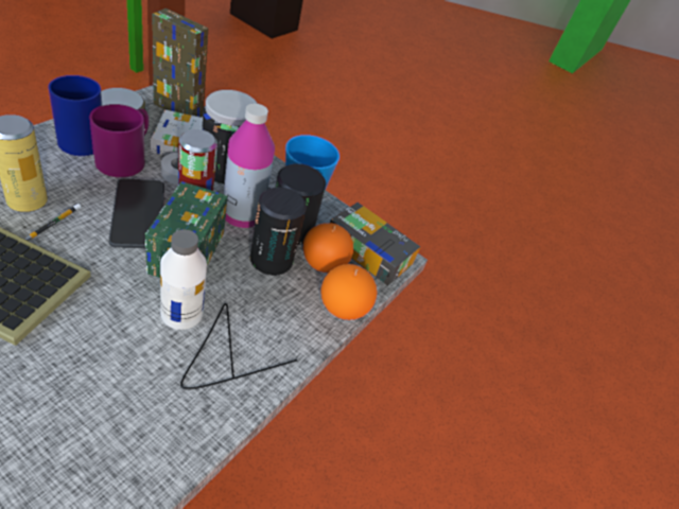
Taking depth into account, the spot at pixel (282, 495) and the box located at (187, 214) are 82.5 centimeters apart.
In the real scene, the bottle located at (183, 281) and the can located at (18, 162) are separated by 29.6 centimeters, point to point.
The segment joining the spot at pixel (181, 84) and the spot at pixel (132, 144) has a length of 19.0 centimeters.
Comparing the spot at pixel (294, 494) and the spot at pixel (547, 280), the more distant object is the spot at pixel (547, 280).
